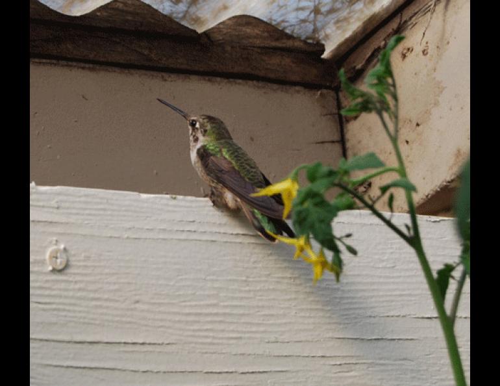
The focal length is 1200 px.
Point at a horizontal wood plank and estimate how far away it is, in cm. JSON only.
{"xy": [225, 297], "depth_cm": 66.6}
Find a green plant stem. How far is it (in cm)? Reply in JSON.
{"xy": [426, 267], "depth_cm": 51.8}
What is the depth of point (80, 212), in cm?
65.5
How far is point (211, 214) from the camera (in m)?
0.690
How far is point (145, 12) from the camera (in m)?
0.997
